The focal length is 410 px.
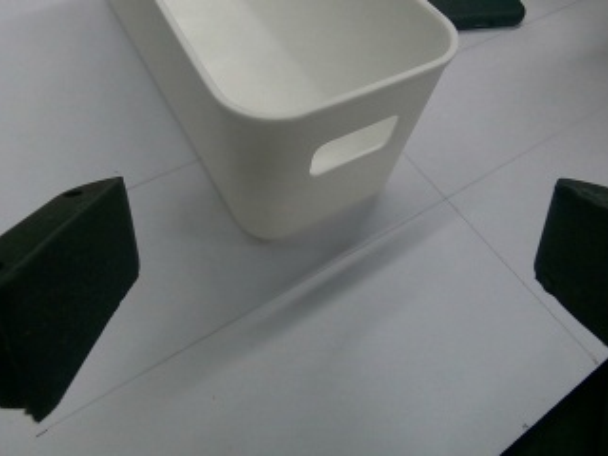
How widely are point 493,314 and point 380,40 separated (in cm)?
14.2

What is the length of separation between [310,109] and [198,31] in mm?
204

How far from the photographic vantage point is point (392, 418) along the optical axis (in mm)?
172

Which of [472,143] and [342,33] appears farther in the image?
[472,143]

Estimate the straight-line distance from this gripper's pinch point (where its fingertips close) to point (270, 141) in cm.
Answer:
4.0

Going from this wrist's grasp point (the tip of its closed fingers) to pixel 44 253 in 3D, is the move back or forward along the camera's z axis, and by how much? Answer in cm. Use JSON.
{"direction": "back", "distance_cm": 4.5}

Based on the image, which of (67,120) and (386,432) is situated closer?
(386,432)

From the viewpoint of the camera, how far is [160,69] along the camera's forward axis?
0.709 ft

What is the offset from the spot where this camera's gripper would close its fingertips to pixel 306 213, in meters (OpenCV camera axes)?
(-0.005, -0.002, 0.088)

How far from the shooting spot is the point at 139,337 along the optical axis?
0.599 feet

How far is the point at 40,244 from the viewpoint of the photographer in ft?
0.205

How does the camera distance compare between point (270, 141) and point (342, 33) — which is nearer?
point (270, 141)

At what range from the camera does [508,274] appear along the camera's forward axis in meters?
0.210

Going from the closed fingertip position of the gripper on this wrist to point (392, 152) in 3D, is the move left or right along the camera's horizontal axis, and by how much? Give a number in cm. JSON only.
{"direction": "right", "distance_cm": 3.4}

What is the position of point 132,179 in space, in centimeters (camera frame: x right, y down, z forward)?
(-9.3, -2.6, 22.4)

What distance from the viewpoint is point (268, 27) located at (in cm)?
28.8

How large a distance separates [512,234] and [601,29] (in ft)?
0.754

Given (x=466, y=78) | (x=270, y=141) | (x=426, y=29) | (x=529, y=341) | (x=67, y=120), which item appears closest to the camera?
(x=270, y=141)

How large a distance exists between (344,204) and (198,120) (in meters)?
0.082

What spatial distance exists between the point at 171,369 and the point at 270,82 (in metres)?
0.182

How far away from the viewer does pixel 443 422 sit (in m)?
0.172

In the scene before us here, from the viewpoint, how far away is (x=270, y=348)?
7.23 inches

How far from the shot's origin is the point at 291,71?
0.888 ft

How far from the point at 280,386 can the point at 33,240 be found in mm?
134

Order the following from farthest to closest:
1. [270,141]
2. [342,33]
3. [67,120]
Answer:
1. [67,120]
2. [342,33]
3. [270,141]

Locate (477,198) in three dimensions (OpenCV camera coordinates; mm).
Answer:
(99, -17, 233)

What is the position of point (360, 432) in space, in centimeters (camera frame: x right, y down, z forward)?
(2.3, 8.4, 16.9)
